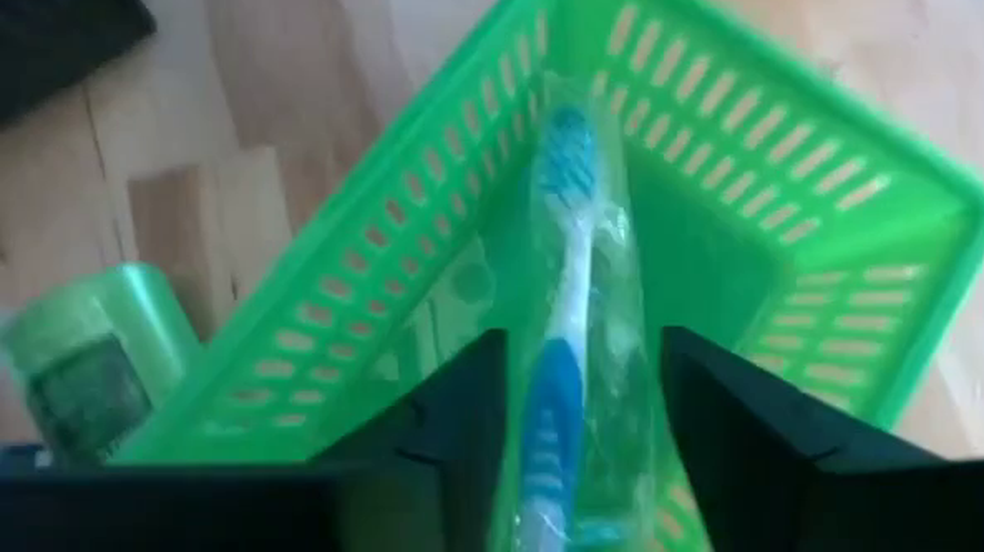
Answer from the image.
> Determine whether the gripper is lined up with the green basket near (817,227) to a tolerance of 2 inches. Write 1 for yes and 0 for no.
0
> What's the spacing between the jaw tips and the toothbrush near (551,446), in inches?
approx. 0.9 inches
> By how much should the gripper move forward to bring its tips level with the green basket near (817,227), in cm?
approx. 4.1 centimetres
